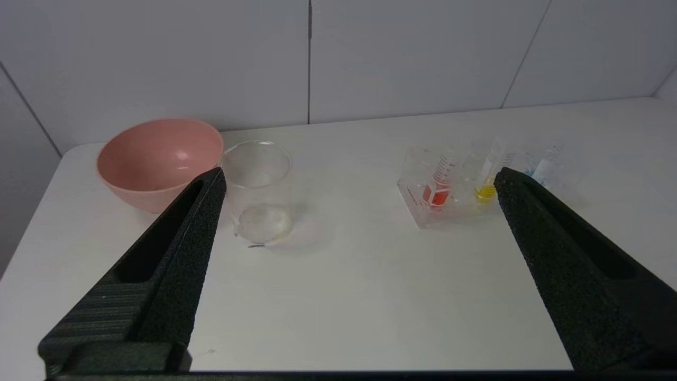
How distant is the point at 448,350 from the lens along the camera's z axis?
0.346m

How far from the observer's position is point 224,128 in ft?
1.914

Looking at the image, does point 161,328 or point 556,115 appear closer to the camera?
point 161,328

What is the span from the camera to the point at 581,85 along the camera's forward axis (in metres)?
0.702

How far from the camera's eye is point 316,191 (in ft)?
1.602

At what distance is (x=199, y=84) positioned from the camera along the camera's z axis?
520 mm

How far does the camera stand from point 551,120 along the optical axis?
645mm

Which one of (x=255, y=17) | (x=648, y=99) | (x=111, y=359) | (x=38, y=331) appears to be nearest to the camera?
(x=111, y=359)

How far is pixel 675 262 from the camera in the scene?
1.433ft

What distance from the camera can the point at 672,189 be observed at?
0.531 meters

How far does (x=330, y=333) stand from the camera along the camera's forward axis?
35.3 cm

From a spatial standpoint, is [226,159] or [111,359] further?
[226,159]

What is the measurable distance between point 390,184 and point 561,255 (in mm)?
423

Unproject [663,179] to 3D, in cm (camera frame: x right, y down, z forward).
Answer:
(53.0, -1.3, 54.6)

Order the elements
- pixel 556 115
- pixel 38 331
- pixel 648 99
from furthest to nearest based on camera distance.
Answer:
pixel 648 99 → pixel 556 115 → pixel 38 331

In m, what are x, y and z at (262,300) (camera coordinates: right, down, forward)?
(-0.080, 0.123, 0.374)

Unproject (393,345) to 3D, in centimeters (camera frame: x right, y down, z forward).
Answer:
(6.0, 16.1, 34.7)

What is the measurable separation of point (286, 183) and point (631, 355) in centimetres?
33.7

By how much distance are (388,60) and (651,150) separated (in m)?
0.493

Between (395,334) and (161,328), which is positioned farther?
(395,334)

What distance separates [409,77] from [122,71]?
44.8cm

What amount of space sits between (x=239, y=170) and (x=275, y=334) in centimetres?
19.5

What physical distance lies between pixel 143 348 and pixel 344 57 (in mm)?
541
